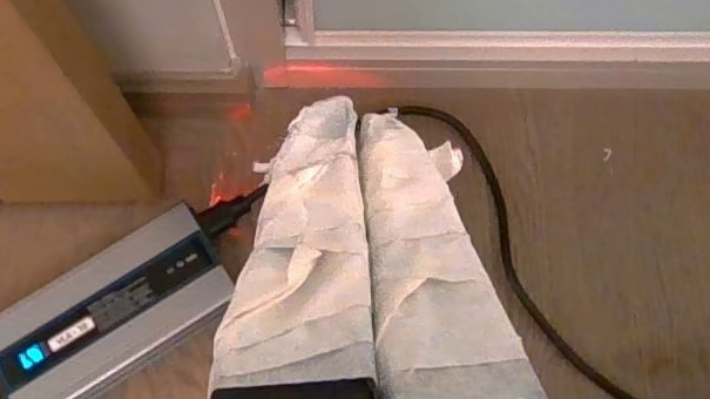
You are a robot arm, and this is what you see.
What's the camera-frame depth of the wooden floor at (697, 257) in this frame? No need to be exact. 702 mm
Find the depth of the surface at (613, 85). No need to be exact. 741 mm
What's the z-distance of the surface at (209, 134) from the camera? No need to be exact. 701 mm
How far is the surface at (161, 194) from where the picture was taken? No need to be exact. 665 mm
